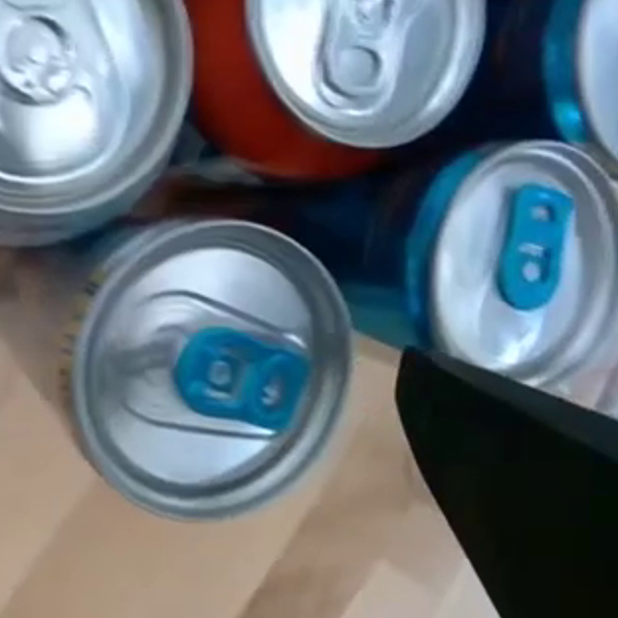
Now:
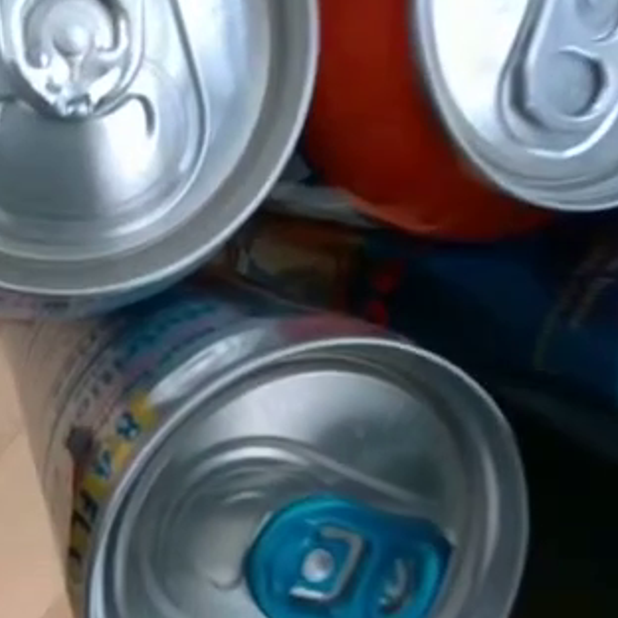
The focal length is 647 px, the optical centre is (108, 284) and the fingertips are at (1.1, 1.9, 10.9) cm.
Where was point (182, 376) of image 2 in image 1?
[119, 254]
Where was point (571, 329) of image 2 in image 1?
[380, 233]
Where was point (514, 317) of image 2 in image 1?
[354, 231]
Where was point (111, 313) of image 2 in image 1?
[72, 243]
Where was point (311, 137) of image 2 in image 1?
[201, 116]
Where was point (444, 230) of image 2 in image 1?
[301, 175]
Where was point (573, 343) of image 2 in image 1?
[385, 241]
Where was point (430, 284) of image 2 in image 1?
[302, 224]
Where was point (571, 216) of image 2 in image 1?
[376, 153]
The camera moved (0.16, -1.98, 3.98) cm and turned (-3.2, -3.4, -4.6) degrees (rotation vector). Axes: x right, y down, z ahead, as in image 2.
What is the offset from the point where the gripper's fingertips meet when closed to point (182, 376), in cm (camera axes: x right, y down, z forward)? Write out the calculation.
In image 1: (119, 254)
Lens distortion: small
With the camera's turn undone = (119, 254) rotated by (3.2, 3.4, 4.6) degrees = (161, 220)
Shift in y = 220 − 376 = -156 px
Pixels from centre = 220 − 284 = -64 px
Depth = (focal length × move down − pixels from centre × move ahead) ÷ shift = (647 × (-1.98) − (-64) × 3.98) ÷ (-156) = (-1281.06 − (-254.72)) ÷ (-156) = -1026.34 ÷ (-156) = 6.6 cm
Right of the camera = (x − centre x) × depth ÷ focal length = (182 − 108) × 6.6 ÷ 647 = 0.8 cm
Down from the camera = (y − centre y) × depth ÷ focal length = (376 − 284) × 6.6 ÷ 647 = 0.9 cm
Offset = (right, down, depth) − fingertips = (0.8, 0.9, 6.6) − (1.1, 1.9, 10.9) = (-0.3, -1.0, -4.3) cm
Between the fingers? no
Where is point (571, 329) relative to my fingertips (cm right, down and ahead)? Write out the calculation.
In image 1: (380, 233)
Lens distortion: small
With the camera's turn undone = (380, 233) rotated by (3.2, 3.4, 4.6) degrees = (433, 219)
Shift in x = 433 − 571 = -138 px
Pixels from centre = 433 − 108 = 325 px
Depth = (focal length × move right − pixels from centre × move ahead) ÷ shift = (647 × 0.16 − 325 × 3.98) ÷ (-138) = (103.52 − 1293.5) ÷ (-138) = -1189.98 ÷ (-138) = 8.6 cm
Right of the camera = (x − centre x) × depth ÷ focal length = (571 − 108) × 8.6 ÷ 647 = 6.2 cm
Down from the camera = (y − centre y) × depth ÷ focal length = (329 − 284) × 8.6 ÷ 647 = 0.6 cm
Offset = (right, down, depth) − fingertips = (6.2, 0.6, 8.6) − (1.1, 1.9, 10.9) = (5.1, -1.3, -2.3) cm
Between the fingers? no
